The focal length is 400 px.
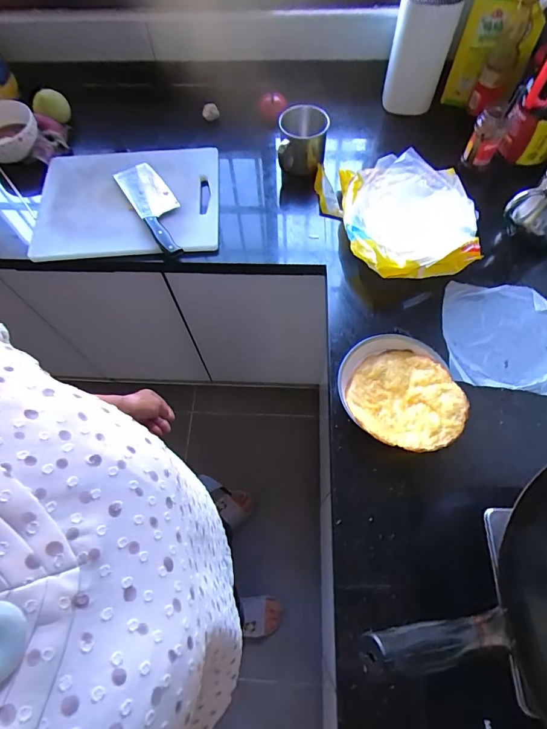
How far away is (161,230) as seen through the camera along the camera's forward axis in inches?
30.99

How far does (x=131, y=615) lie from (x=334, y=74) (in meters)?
1.248

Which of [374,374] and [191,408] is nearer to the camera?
[374,374]

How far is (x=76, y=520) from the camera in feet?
0.635

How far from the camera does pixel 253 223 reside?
948 mm

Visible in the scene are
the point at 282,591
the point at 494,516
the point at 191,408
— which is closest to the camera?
the point at 494,516

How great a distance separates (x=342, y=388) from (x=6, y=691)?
561mm

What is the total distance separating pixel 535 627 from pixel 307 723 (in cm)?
80.5

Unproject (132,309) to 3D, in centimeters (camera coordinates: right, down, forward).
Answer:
(-34.7, -13.4, 98.2)

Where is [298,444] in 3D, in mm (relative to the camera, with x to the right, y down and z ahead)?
(88, 283, 1411)

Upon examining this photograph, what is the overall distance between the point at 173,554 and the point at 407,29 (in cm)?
115.3

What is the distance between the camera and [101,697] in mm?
167

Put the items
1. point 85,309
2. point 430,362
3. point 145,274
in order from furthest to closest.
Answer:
point 85,309 → point 145,274 → point 430,362

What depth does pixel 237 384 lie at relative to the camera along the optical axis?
146.9 cm

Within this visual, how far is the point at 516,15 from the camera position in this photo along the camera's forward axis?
79.5cm

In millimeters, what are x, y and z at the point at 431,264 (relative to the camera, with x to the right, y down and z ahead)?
(287, -181, 723)

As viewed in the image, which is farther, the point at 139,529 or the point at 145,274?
the point at 145,274

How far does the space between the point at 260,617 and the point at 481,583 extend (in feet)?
2.662

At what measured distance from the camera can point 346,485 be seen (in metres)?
0.616

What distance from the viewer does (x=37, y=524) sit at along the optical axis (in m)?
0.178

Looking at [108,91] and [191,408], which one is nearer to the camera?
[108,91]

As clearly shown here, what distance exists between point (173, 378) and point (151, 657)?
3.952 feet

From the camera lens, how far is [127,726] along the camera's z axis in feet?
0.550
